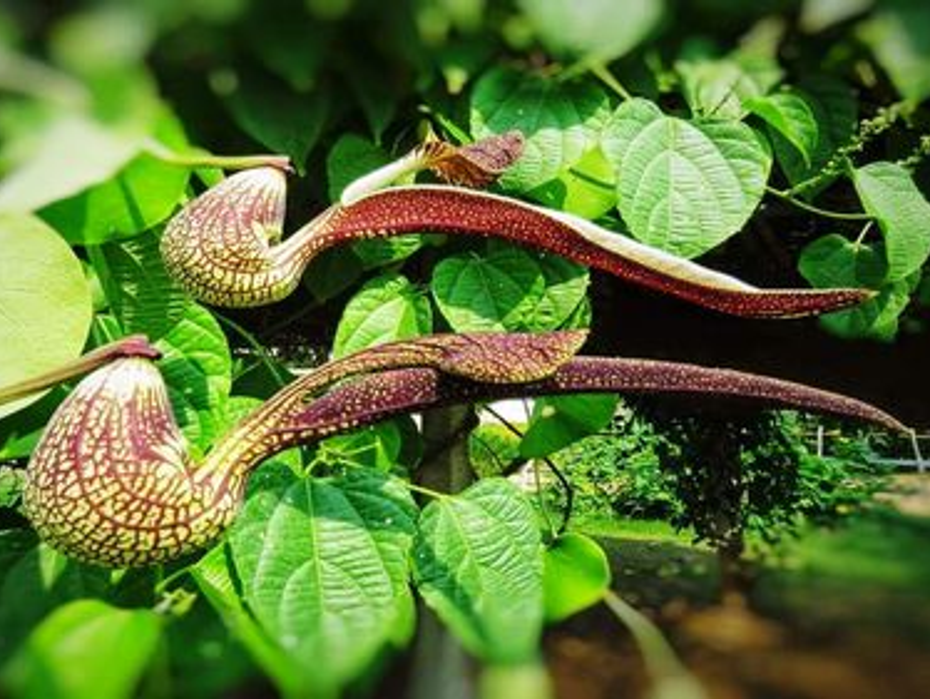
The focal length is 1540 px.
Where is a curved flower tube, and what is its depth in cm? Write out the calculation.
Position in the image: (182, 496)
Endpoints: (26, 488), (883, 414)
Apparent size = sqrt((883 - 26)^2 + (488 - 414)^2) = 860 px
Real size: about 20.0 cm
Distance = focal length * real size / apparent size = 1540 * 20.0 / 860 = 35.8 cm
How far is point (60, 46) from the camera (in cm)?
24.2
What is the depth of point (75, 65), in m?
0.244
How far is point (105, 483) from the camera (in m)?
0.345
